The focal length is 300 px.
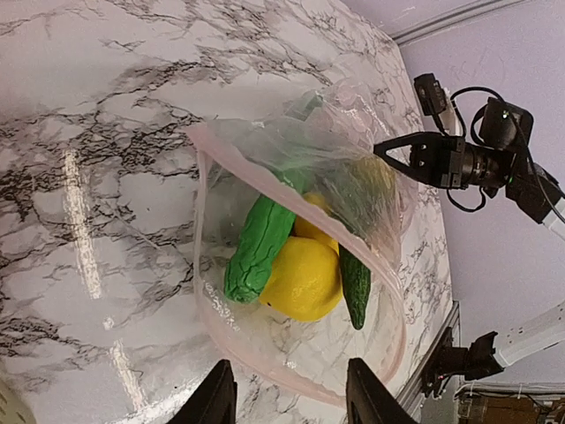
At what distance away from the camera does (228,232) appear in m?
0.230

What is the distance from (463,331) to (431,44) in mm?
789

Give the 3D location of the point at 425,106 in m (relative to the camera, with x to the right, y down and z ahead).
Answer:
(0.177, -0.144, 0.339)

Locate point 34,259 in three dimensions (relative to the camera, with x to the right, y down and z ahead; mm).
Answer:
(-146, 24, 128)

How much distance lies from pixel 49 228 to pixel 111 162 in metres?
0.059

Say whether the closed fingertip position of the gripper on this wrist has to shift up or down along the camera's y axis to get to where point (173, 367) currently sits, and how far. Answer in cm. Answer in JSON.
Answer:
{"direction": "down", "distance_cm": 5.1}

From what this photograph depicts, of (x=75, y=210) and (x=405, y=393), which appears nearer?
(x=75, y=210)

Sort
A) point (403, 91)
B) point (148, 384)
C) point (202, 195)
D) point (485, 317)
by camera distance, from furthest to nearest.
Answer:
point (485, 317), point (403, 91), point (202, 195), point (148, 384)

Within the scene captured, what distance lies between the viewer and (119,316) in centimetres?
16.1

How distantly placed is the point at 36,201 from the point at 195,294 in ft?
0.411

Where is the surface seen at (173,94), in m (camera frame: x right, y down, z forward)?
(-0.089, -0.096, 0.207)

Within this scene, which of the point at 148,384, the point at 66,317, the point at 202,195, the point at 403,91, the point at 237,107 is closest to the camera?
the point at 66,317

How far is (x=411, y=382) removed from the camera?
17.76 inches

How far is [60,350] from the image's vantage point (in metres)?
0.129

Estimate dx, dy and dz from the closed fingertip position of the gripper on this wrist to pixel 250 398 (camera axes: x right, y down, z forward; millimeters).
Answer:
(-33, 99, 126)

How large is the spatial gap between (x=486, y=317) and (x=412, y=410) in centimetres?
38.0

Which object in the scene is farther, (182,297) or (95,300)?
(182,297)

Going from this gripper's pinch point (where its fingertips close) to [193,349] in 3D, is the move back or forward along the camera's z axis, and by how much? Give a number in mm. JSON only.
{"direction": "forward", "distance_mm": 100}

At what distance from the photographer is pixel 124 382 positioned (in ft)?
0.500

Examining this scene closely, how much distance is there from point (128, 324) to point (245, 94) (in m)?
0.218

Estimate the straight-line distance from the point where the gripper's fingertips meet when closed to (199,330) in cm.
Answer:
12.8

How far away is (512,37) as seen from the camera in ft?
1.582

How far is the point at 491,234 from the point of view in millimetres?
624

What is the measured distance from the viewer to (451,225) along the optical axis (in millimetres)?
694

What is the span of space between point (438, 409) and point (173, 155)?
0.768 meters

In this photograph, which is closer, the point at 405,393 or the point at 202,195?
the point at 202,195

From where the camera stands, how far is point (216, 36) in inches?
9.57
